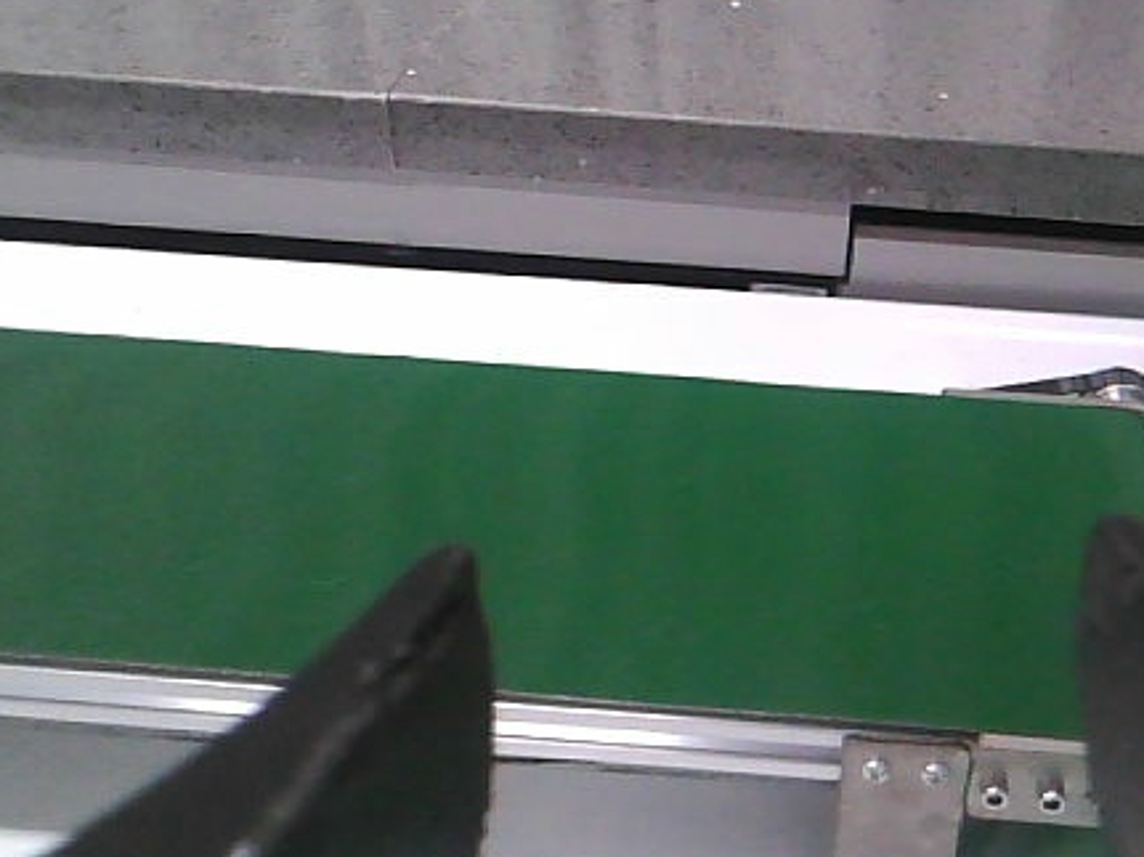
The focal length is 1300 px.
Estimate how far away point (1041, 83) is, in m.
0.678
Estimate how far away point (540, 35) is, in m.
0.698
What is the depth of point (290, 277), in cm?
65.9
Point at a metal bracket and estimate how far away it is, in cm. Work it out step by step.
Position in the image: (903, 786)
Opposite edges: (837, 817), (958, 827)
Span in the image = sqrt((958 - 837)**2 + (827 - 817)**2) = 121 px
Actual span ~ 3.4 cm
Depth = focal length * actual span / span in the image = 1300 * 3.4 / 121 = 36.5 cm
